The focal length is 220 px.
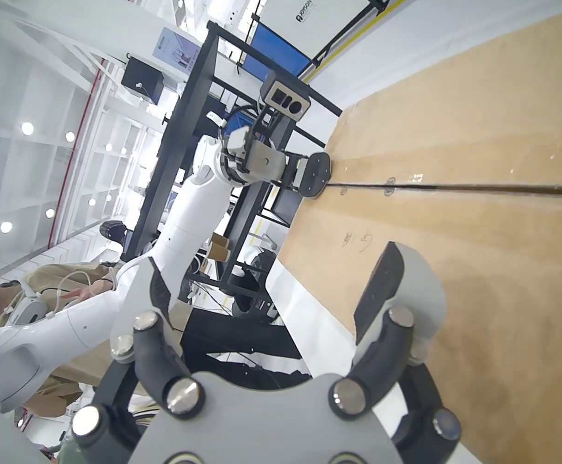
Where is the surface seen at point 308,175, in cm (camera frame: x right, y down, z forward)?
(3.5, -7.2, 30.0)

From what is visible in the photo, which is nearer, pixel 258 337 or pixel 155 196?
pixel 155 196

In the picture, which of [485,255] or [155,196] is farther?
[155,196]

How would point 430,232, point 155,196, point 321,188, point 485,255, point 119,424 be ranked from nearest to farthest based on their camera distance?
point 119,424, point 485,255, point 430,232, point 321,188, point 155,196

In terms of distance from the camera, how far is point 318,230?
0.275 m

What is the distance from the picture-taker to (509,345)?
9.1cm

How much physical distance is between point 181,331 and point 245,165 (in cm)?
82.7

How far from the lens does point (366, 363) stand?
0.216 ft

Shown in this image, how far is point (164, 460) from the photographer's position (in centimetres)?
4.6

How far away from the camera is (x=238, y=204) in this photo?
99.0 centimetres

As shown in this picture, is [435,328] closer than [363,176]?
Yes

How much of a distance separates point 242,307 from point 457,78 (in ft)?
6.032

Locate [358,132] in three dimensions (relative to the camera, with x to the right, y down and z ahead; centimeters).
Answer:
(9.1, -11.6, 26.5)

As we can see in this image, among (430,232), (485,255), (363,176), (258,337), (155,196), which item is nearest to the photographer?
(485,255)

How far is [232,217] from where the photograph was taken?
0.991 metres

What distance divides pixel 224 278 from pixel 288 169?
617mm

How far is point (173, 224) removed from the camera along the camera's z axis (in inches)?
15.99

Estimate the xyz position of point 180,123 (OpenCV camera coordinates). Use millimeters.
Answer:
(-311, -326, 671)

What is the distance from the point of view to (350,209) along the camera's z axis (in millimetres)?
230

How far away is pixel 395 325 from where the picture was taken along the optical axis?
72mm

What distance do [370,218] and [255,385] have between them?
108.9cm

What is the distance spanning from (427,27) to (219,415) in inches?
84.33

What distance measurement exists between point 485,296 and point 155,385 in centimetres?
14.3
